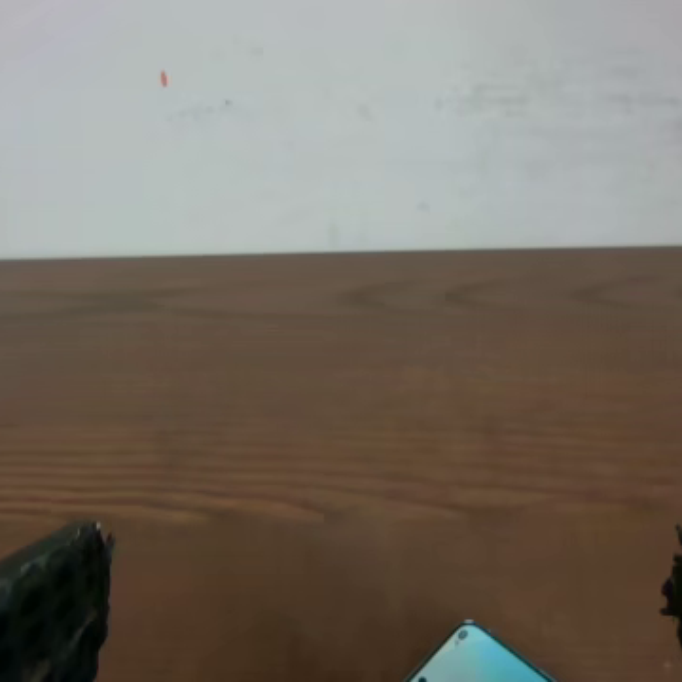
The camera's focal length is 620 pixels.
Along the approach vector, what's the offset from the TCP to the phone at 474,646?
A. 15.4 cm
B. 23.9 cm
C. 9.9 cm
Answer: C. 9.9 cm
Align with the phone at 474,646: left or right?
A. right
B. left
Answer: A. right
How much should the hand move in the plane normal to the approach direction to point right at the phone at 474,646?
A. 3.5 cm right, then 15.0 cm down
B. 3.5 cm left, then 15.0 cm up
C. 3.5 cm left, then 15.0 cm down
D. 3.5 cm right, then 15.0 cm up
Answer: A. 3.5 cm right, then 15.0 cm down
